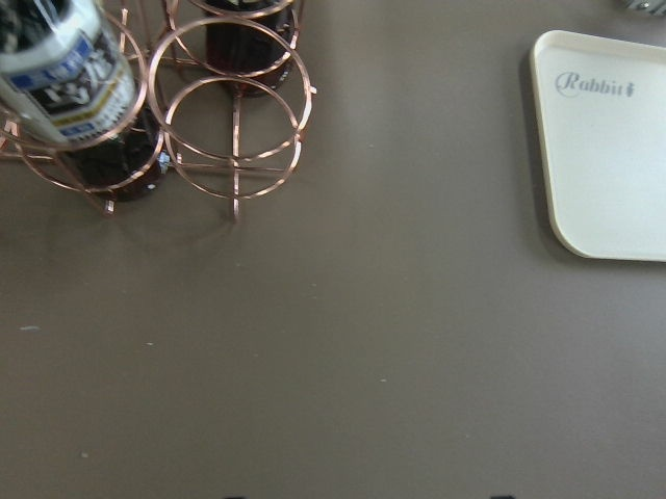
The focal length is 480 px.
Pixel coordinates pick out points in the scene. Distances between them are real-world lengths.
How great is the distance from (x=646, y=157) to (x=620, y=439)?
0.824 ft

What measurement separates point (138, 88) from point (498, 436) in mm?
334

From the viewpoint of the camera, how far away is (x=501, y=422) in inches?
14.20

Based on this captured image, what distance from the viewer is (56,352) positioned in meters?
0.313

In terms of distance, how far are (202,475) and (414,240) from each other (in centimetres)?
22.4

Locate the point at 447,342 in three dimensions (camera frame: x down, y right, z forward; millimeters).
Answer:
(68, 87, 367)

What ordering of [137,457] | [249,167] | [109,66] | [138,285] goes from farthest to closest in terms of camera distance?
[249,167] > [138,285] > [137,457] > [109,66]

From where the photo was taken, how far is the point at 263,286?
0.349m

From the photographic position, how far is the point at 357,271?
1.198ft

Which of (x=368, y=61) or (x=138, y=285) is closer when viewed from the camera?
(x=138, y=285)

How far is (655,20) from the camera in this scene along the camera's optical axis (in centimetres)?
49.1

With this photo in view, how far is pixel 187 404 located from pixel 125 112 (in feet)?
0.616

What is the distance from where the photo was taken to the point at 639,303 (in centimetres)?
40.9

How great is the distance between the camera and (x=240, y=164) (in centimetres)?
36.5

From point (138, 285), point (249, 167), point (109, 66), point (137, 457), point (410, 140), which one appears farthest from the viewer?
point (410, 140)

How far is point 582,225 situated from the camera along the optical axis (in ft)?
1.351

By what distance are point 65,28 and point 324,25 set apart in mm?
259

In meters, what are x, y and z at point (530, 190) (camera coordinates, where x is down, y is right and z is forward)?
(-0.053, 0.167, 0.412)

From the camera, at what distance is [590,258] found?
1.342 ft

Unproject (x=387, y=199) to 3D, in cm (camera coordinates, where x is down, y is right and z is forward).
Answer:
(-4.2, 4.3, 38.4)

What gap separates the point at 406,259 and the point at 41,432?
0.894 ft

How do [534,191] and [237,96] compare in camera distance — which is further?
[534,191]

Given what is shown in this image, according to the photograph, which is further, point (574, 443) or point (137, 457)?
point (574, 443)
